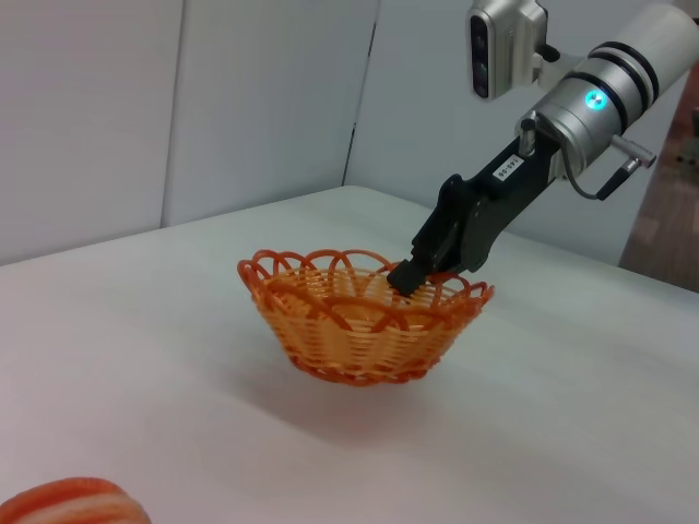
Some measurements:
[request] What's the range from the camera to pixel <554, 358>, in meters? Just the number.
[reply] 0.537
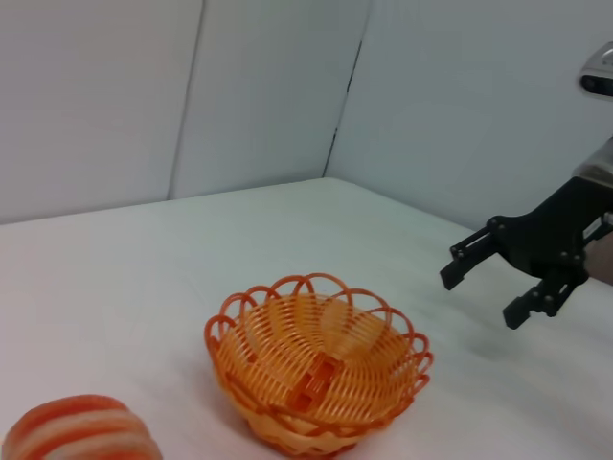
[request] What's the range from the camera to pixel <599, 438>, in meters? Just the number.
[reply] 0.420
